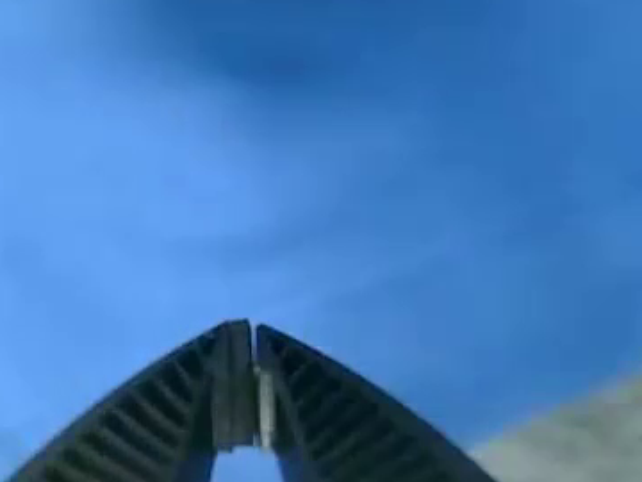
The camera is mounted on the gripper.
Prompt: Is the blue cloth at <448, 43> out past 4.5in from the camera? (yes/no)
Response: yes

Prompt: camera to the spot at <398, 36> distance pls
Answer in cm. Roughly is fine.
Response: 15

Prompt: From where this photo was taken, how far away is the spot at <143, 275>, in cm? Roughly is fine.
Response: 17

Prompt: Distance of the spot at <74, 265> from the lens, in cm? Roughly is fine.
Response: 17

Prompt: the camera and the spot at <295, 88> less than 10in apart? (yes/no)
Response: yes

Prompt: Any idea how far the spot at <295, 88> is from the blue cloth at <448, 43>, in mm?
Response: 30

